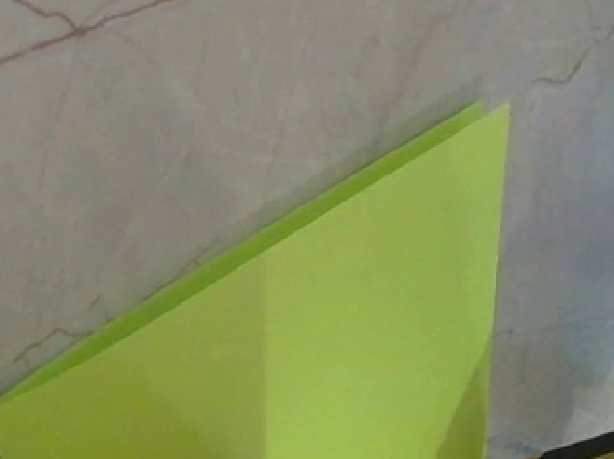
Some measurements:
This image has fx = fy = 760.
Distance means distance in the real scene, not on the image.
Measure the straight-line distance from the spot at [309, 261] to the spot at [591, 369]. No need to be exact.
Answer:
That's roughly 0.15 meters.
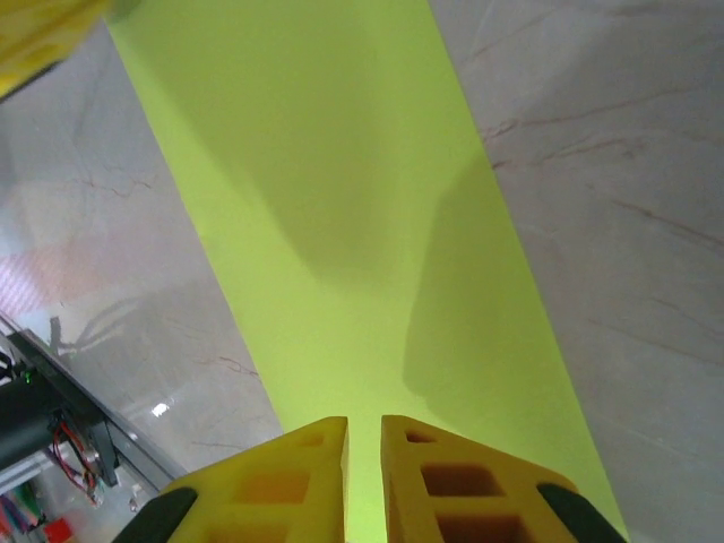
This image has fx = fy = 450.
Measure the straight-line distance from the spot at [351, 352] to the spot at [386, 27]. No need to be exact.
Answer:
That's roughly 0.07 meters.
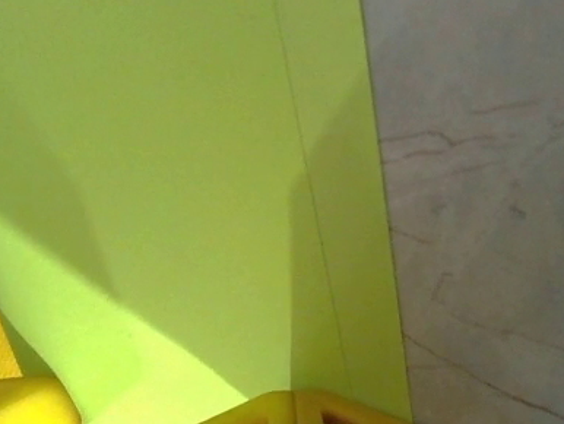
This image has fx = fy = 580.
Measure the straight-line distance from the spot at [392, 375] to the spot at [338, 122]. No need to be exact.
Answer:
That's roughly 0.03 meters.
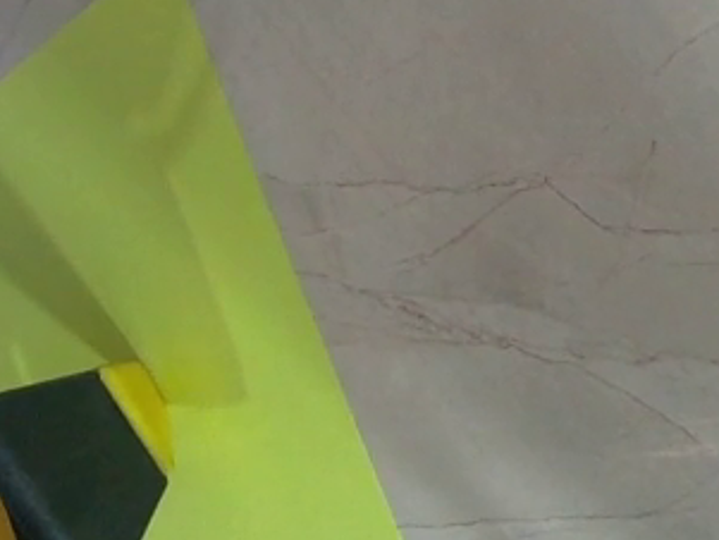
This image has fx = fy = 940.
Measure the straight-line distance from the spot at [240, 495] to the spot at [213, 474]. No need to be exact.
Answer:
That's roughly 0.01 meters.
